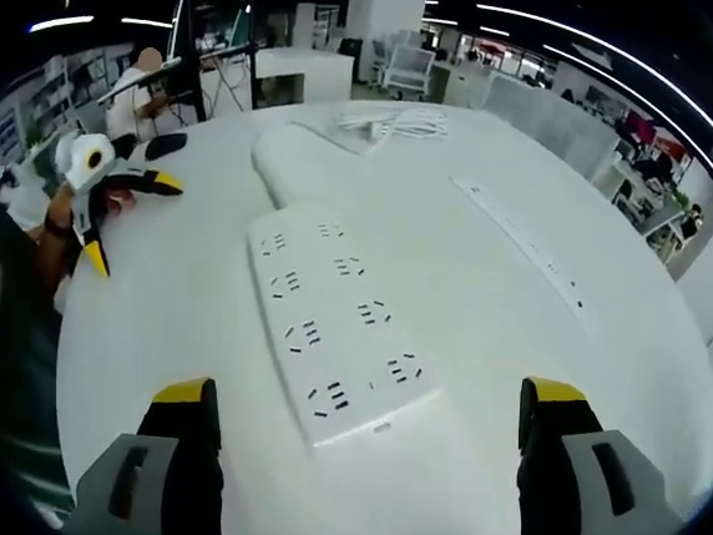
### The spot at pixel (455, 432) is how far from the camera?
0.152 metres

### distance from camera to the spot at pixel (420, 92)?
2.482 metres

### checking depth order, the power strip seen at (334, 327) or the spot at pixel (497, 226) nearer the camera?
the power strip seen at (334, 327)

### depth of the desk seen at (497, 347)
0.199 metres

